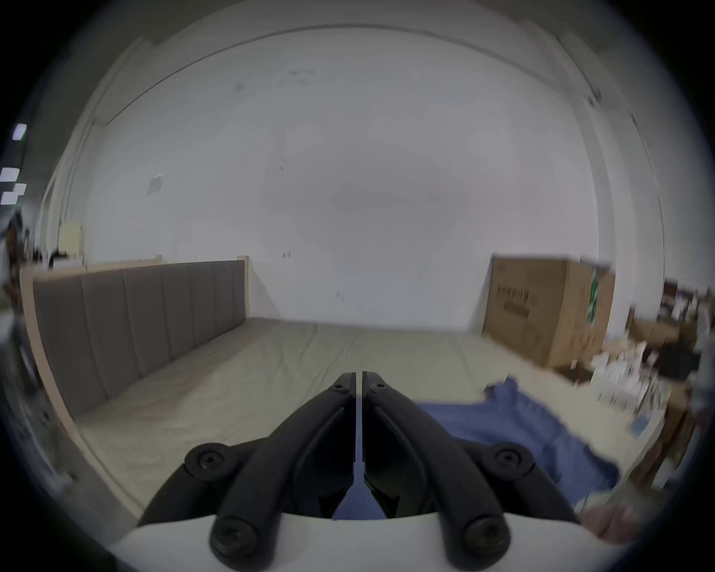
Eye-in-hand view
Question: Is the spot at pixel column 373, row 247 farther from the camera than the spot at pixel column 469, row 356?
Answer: yes

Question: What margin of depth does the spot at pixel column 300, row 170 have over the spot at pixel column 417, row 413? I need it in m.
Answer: 1.048m

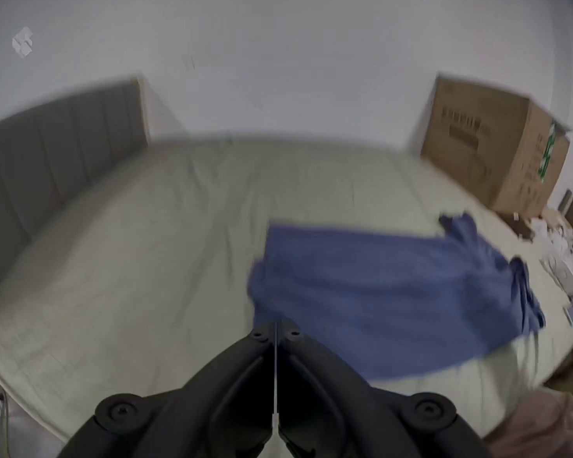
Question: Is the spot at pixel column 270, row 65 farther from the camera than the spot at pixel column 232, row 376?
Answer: yes

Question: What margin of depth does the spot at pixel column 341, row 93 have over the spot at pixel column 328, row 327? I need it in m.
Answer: 0.652m

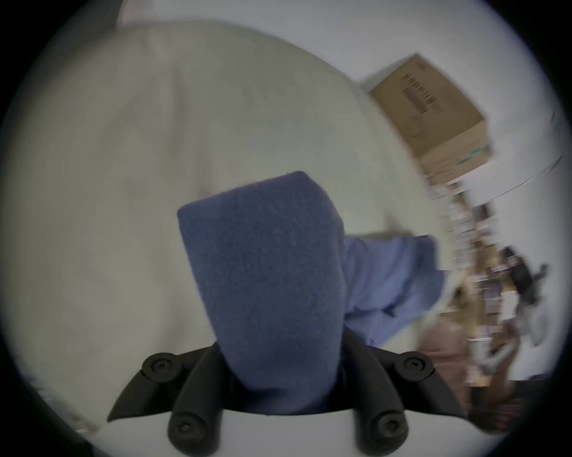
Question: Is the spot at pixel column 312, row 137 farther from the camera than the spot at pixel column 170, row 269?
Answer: yes

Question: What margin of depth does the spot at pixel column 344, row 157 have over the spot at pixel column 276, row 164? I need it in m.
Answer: 0.075m

